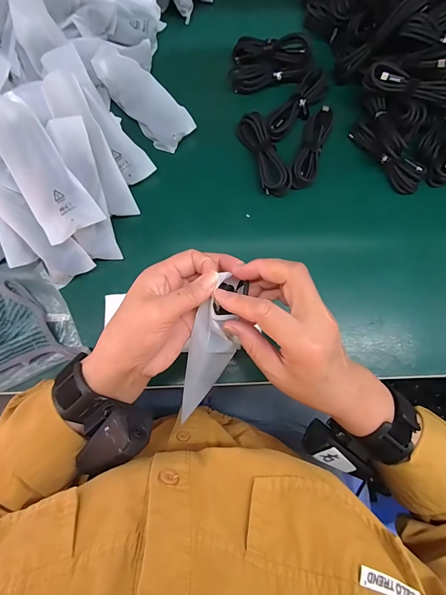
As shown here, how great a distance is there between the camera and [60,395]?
0.25m

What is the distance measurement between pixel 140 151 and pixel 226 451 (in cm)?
35.2

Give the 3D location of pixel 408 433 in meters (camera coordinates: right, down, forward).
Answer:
(0.150, 0.110, 0.261)

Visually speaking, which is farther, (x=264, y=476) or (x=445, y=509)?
(x=445, y=509)

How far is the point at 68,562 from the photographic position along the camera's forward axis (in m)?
0.18

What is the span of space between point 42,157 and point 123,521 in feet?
1.12

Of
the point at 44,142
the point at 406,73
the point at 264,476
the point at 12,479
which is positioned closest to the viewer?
the point at 264,476

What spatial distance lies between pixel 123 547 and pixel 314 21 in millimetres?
624

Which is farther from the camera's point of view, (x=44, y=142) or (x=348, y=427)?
(x=44, y=142)

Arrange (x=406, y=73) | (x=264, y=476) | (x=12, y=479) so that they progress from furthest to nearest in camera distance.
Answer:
(x=406, y=73)
(x=12, y=479)
(x=264, y=476)

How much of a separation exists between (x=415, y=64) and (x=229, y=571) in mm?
524

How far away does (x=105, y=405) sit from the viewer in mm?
255

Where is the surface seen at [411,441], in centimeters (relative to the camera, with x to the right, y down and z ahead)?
(15.4, 11.8, 26.4)

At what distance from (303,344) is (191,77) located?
1.377ft

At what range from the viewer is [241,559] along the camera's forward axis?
18.2 cm

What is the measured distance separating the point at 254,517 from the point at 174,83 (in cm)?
49.8

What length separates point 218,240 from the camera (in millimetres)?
426

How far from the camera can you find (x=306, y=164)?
0.41m

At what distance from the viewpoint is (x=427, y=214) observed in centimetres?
41.4

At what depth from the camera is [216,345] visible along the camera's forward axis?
0.28 meters

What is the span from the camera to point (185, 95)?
1.426 feet

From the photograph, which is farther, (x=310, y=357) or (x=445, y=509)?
(x=445, y=509)

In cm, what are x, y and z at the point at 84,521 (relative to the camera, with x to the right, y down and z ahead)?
(-8.3, 13.5, 19.5)
